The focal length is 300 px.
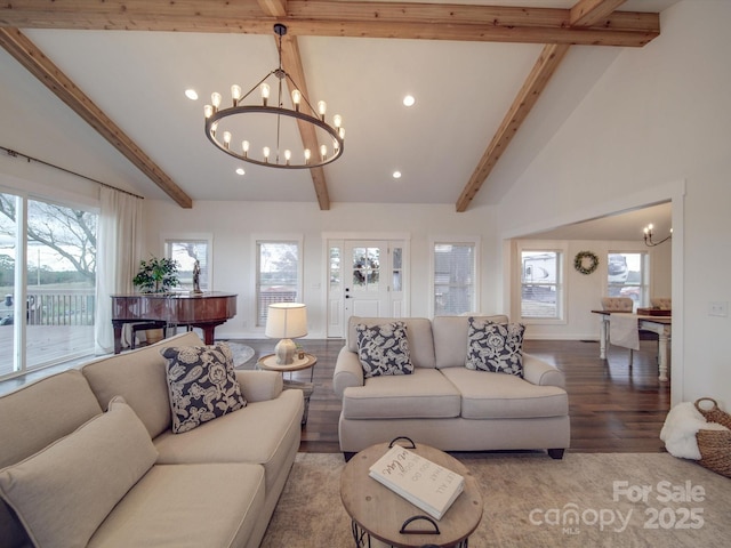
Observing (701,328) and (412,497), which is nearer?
(412,497)

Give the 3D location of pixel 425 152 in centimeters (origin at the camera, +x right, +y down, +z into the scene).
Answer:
(91, -185, 464)

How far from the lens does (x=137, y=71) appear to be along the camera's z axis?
3.40 m

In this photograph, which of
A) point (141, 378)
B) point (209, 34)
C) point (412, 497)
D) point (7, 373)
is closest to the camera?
point (412, 497)

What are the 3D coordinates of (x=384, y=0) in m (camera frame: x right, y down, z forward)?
(0.16, -2.36, 2.63)

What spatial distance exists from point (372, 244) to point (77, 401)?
5110mm

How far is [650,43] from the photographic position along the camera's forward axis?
2807 mm

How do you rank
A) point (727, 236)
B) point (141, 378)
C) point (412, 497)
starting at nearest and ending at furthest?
point (412, 497) → point (141, 378) → point (727, 236)

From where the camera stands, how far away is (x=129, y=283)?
5.24 metres

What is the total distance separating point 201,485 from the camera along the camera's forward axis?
1240 mm

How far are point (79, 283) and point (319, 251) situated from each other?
3.72 meters

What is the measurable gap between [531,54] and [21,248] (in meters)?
6.30

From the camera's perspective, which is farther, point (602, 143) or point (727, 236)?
point (602, 143)

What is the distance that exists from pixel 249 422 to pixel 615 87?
15.0ft

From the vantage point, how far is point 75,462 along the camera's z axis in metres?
1.01

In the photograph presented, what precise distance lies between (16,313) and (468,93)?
608 cm

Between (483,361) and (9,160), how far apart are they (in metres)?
5.59

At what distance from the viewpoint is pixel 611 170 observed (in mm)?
3260

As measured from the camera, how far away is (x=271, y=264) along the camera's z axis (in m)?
6.12

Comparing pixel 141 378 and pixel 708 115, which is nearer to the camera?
pixel 141 378

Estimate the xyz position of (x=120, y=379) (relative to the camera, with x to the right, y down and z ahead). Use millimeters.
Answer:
(-1251, 540, 1558)

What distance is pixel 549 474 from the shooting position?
6.70ft

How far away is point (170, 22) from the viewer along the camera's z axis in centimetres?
267
